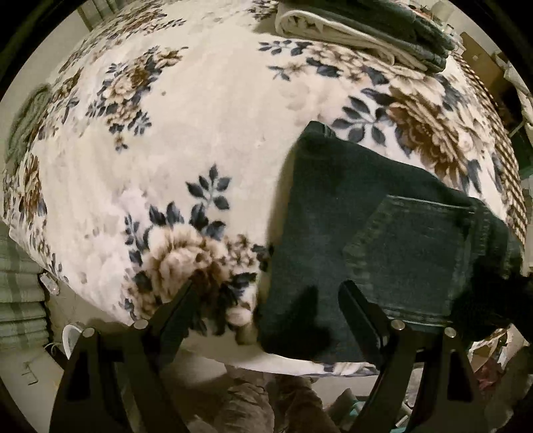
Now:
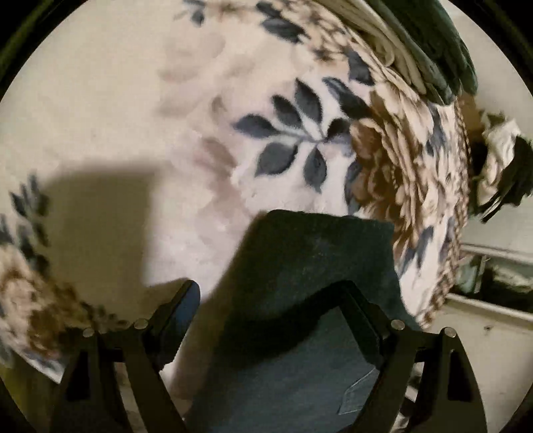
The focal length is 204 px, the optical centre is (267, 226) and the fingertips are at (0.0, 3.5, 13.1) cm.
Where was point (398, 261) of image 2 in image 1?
[457, 184]
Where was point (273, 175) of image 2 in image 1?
[358, 142]
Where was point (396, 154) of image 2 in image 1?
[421, 116]
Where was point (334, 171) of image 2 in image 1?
[388, 135]
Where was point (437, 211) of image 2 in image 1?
[476, 149]
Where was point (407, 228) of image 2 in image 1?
[452, 160]
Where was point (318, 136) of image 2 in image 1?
[372, 120]
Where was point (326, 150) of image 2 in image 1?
[379, 125]
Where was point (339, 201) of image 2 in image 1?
[398, 149]
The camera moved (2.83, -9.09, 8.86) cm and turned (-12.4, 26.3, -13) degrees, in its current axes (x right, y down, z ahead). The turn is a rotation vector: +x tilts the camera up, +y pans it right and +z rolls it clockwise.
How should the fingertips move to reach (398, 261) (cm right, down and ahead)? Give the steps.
Match in image 1: (457, 184)
Lens distortion: large, but it mostly cancels out here
Corrected for the turn = (457, 184) rotated by (12.4, -26.3, 13) degrees = (340, 178)
Shift in y = 178 - 261 = -83 px
Pixels from centre = 178 - 226 = -48 px
Depth = (focal length * move down - pixels from centre * move ahead) / shift = (204 * (-9.09) - (-48) * 8.86) / (-83) = (-1854.36 - (-425.28)) / (-83) = -1429.08 / (-83) = 17.2 cm
Right of the camera ~ 13.2 cm
Down from the camera ~ 3.6 cm
From the fingertips = (right, down, depth) - fingertips = (13.2, 3.6, 17.2) - (0.0, 3.5, 13.1) = (13.2, 0.1, 4.1) cm
Between the fingers? no
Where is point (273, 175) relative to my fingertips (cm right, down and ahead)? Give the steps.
Match in image 1: (358, 142)
Lens distortion: too large to triangulate
Estimated depth ~ 11.1 cm
Right of the camera = (x - centre x) * depth / focal length = (273 - 267) * 11.1 / 204 = 0.3 cm
Down from the camera = (y - centre y) * depth / focal length = (175 - 226) * 11.1 / 204 = -2.8 cm
From the fingertips = (right, down, depth) - fingertips = (0.3, -2.8, 11.1) - (0.0, 3.5, 13.1) = (0.3, -6.3, -2.0) cm
Between the fingers? no
